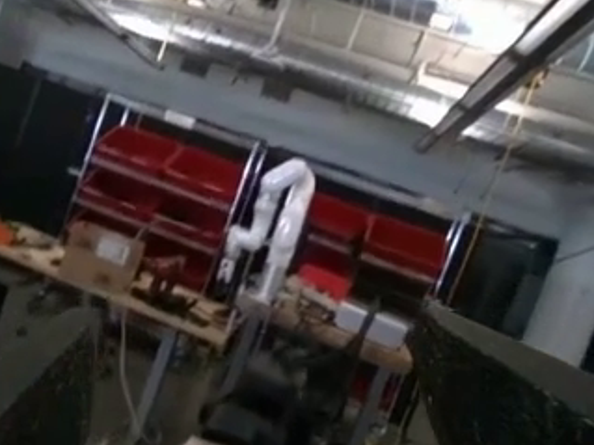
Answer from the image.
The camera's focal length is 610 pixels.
closest between the surface at x=546, y=274 and the surface at x=298, y=298 ... The surface at x=298, y=298.
lens-to-surface at x=431, y=200 distance ... 4.95 meters.
distance between the surface at x=228, y=101 and the surface at x=120, y=4 ... 1.16 meters.
camera range to the surface at x=66, y=10 ... 4.74 meters.
camera-to-surface at x=228, y=101 distance ... 4.83 meters.
measured depth of the surface at x=401, y=192 ... 4.94 meters.
point-to-point distance the surface at x=401, y=192–the surface at x=66, y=10 ... 3.09 meters.
depth to the surface at x=120, y=4 ... 4.71 meters.
